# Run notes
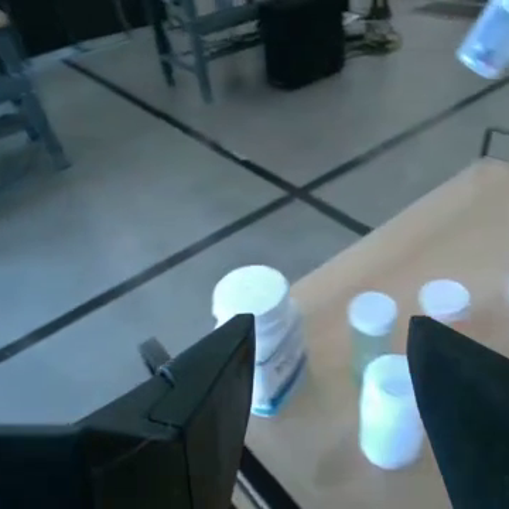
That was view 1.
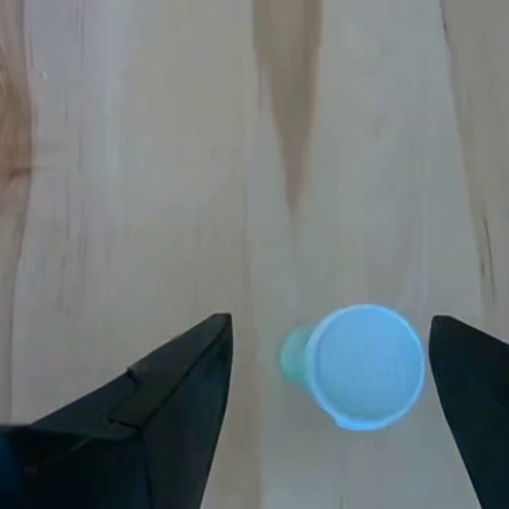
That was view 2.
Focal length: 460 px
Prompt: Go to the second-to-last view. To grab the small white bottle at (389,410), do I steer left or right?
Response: right

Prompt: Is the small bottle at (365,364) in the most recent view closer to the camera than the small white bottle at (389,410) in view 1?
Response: yep

